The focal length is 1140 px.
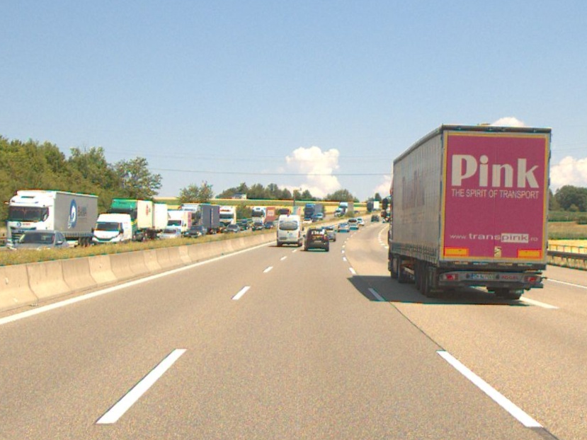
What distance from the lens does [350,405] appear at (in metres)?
10.5

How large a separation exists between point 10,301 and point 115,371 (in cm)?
1027

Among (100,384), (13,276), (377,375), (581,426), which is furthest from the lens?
(13,276)

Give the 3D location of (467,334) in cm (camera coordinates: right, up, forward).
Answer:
(281, -176, 1831)

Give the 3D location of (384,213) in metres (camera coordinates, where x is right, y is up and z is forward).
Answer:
(3.30, 0.21, 41.18)

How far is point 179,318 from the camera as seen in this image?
69.4 feet

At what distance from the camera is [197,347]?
1577cm

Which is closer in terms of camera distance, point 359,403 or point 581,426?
point 581,426

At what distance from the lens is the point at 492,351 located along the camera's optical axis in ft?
51.6

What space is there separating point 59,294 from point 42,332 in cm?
900

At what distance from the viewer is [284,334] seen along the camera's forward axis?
59.2 ft

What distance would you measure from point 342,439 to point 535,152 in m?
17.8

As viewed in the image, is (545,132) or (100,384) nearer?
(100,384)

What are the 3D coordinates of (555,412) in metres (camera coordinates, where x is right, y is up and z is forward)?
(2.35, -1.65, 10.21)

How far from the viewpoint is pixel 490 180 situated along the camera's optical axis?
84.2ft

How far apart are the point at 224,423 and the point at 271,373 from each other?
3375 millimetres

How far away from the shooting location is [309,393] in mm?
11208

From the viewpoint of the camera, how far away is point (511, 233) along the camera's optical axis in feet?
83.3

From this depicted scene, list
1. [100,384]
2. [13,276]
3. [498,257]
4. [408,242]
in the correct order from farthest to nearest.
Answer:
[408,242]
[498,257]
[13,276]
[100,384]

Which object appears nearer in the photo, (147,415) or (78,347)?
(147,415)

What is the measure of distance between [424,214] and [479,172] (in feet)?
16.3

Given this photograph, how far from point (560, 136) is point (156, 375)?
49.2ft

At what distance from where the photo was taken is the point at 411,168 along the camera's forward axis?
113 feet
